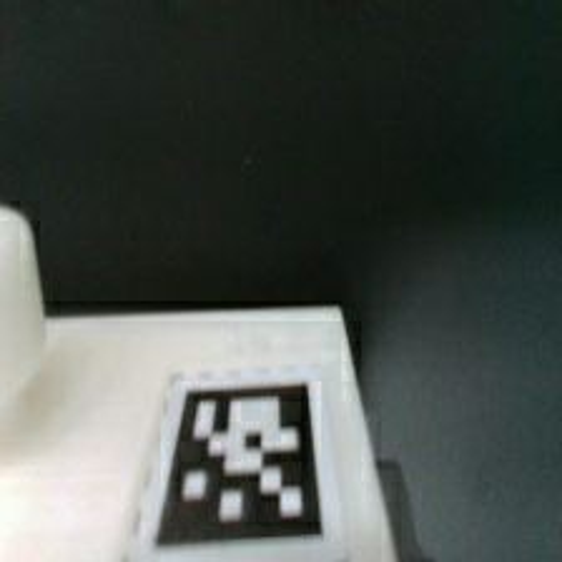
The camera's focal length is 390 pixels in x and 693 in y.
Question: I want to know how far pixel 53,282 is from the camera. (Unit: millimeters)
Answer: I'd estimate 87 mm.

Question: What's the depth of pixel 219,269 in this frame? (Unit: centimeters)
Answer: That's 8.9 cm.

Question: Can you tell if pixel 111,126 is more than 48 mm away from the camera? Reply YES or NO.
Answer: YES.

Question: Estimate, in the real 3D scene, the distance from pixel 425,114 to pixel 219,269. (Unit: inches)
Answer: Looks like 1.9 in.

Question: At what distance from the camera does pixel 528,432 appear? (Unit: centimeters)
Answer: 10.1 cm.

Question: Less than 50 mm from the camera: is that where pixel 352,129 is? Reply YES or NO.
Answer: NO.

